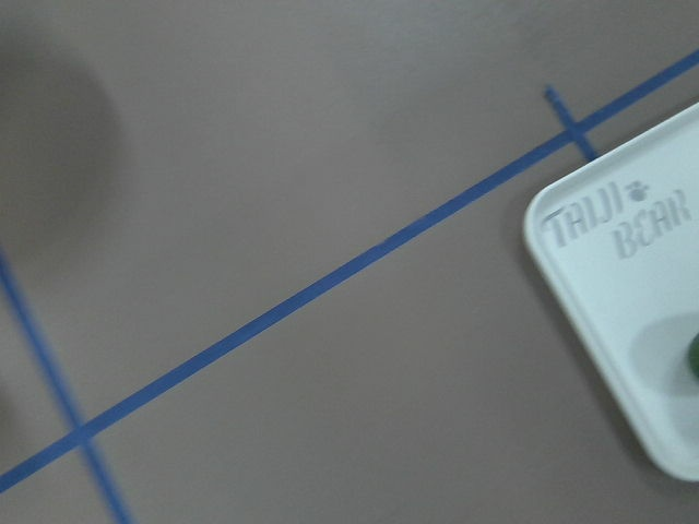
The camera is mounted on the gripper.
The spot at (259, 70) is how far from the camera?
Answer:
Around 37.0 centimetres.
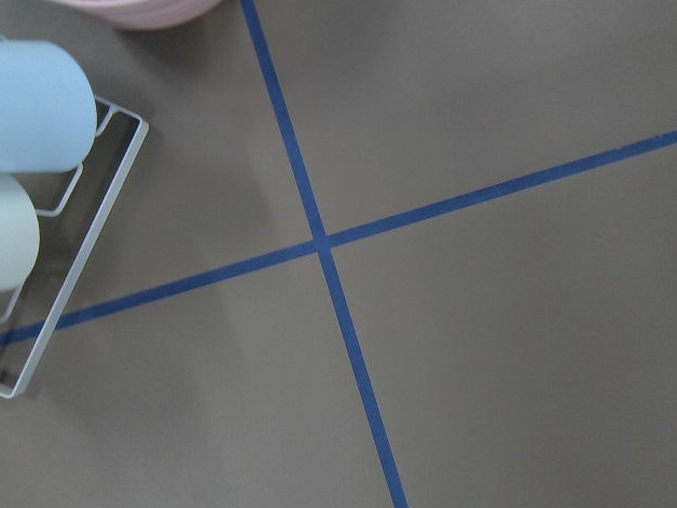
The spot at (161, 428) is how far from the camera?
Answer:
Around 36.9 centimetres.
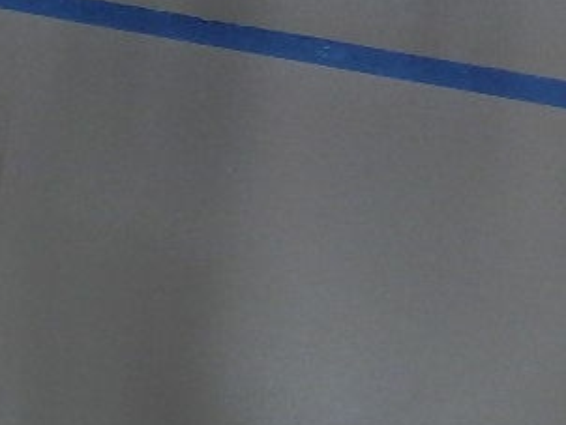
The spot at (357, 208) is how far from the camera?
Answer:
Around 33.9 centimetres.
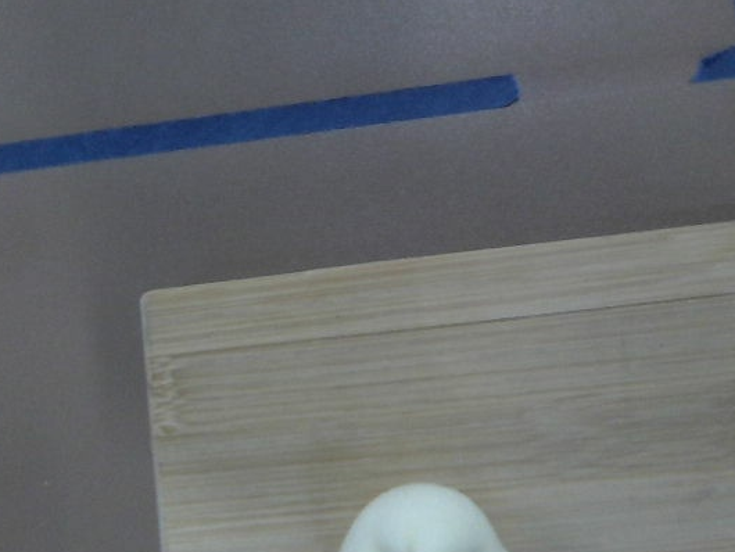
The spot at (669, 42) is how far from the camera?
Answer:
Around 19.1 centimetres.
